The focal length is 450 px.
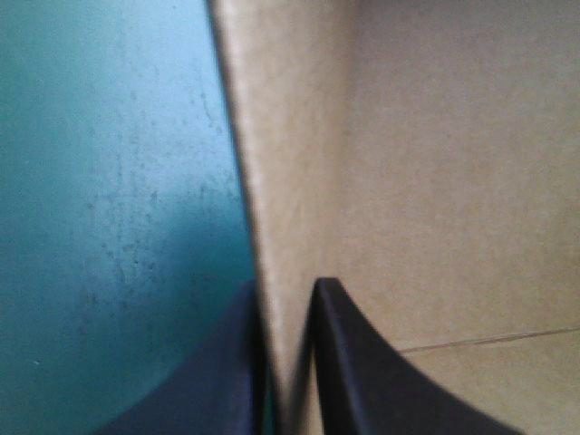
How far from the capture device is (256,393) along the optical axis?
0.088 metres

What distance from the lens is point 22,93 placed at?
293mm

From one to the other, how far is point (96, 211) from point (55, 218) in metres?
0.024

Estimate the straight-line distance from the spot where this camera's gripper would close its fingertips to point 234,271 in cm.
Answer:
19.3

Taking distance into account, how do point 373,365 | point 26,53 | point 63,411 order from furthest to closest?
point 26,53 > point 63,411 > point 373,365

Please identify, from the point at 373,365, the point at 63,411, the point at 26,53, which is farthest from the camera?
the point at 26,53

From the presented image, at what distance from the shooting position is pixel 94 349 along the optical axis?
27.2 centimetres

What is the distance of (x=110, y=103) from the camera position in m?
0.309

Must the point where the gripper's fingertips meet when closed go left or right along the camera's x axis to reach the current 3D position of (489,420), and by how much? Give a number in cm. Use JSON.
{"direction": "right", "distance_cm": 2.5}

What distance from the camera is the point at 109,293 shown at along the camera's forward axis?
281mm

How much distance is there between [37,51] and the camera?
0.302 metres

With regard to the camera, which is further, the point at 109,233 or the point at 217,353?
the point at 109,233

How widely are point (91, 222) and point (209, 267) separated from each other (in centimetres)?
8.0

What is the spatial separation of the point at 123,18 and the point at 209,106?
8.7 centimetres

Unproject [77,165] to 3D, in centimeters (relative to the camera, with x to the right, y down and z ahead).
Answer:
(-13.5, -1.9, 29.3)

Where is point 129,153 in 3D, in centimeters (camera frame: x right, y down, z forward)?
(-10.6, -2.8, 30.5)

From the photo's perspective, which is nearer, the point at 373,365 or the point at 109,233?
the point at 373,365

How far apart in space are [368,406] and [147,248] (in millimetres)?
252

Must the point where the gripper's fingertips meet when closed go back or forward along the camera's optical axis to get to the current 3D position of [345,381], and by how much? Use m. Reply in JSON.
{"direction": "back", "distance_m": 0.047}

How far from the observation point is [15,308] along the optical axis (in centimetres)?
26.4

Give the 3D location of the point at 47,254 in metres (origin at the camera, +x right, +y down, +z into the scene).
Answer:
(-0.145, 0.036, 0.276)

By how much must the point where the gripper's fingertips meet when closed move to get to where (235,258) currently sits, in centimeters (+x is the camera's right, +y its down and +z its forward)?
(-3.7, 1.3, 19.0)

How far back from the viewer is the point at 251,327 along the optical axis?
0.092 m

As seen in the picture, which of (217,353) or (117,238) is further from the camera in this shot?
(117,238)

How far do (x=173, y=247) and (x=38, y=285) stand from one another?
81 mm

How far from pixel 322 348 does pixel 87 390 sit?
0.223m

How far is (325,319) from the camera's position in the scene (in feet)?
0.312
